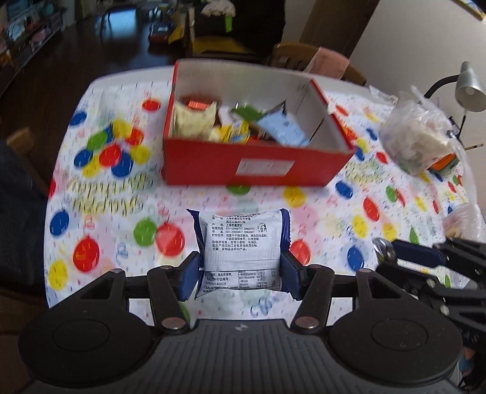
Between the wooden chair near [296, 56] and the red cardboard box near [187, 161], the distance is 31.6 inches.
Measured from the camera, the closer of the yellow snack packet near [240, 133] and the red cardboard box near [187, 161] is the red cardboard box.
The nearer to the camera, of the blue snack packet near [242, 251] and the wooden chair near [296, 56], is the blue snack packet.
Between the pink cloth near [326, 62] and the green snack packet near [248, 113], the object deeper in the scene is the pink cloth.
